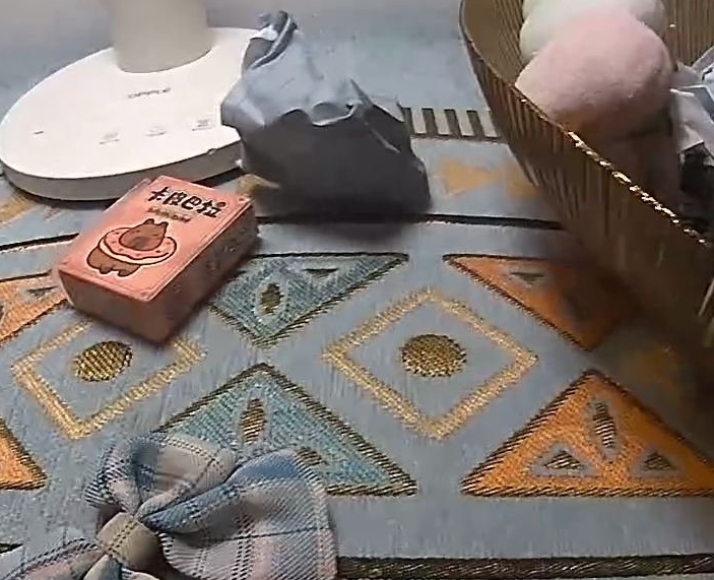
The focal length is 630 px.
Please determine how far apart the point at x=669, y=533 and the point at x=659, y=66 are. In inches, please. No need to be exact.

5 inches

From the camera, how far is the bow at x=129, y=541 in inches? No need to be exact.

5 inches

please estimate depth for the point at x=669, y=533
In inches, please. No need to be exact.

6 inches

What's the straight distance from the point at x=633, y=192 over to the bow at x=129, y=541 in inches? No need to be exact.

5 inches

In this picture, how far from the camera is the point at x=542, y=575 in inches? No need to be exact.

5 inches

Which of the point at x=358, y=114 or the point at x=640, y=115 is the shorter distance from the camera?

the point at x=640, y=115

